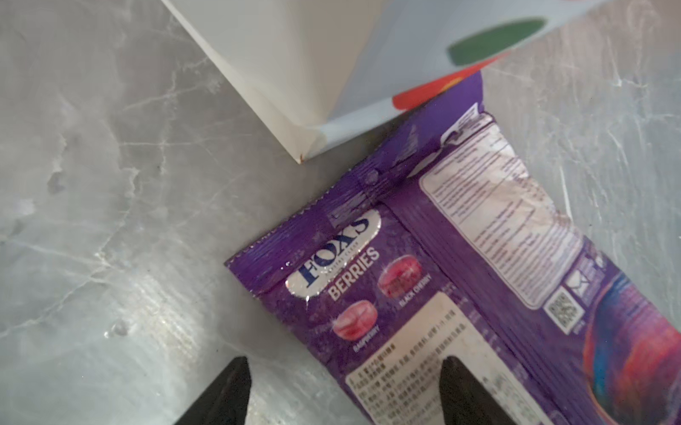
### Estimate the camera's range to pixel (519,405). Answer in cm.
Pixel (519,405) lies at roughly 10.0 cm from the camera.

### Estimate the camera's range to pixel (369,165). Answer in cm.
Pixel (369,165) lies at roughly 11.6 cm from the camera.

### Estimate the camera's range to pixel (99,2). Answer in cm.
Pixel (99,2) lies at roughly 10.6 cm from the camera.

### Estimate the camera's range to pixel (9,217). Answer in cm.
Pixel (9,217) lies at roughly 10.0 cm from the camera.

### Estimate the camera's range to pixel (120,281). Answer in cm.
Pixel (120,281) lies at roughly 10.8 cm from the camera.

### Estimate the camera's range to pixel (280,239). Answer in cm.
Pixel (280,239) lies at roughly 11.0 cm from the camera.

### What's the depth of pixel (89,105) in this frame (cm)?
Pixel (89,105) has a depth from the camera of 10.5 cm.

